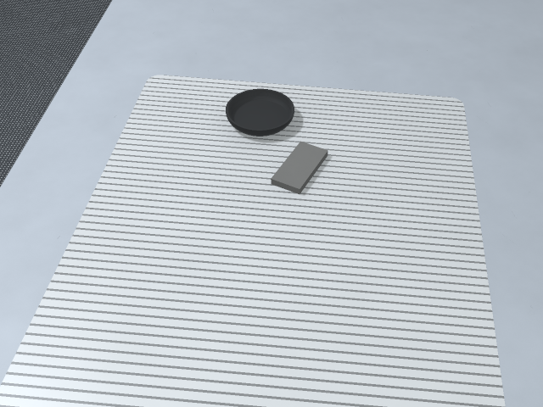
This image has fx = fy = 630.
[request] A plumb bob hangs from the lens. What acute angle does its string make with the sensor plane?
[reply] 45°
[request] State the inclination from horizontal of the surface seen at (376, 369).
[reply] 0°
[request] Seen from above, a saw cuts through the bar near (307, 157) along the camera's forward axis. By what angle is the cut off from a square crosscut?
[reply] 61°
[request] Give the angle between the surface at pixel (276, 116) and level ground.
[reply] 0°
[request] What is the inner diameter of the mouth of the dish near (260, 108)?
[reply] 2.6 in
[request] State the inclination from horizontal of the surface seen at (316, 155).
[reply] 0°
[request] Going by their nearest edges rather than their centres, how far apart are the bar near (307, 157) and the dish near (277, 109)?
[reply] 0.9 in
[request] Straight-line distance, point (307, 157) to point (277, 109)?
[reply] 3.3 in
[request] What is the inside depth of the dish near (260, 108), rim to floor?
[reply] 0.4 in
